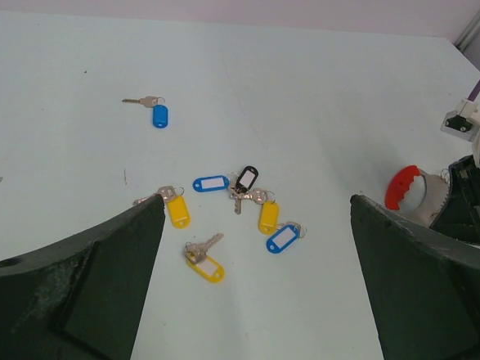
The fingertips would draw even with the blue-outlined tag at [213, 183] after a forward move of 17.6 cm.
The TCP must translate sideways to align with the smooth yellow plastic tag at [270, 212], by 1.6 cm right.
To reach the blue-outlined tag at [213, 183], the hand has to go left.
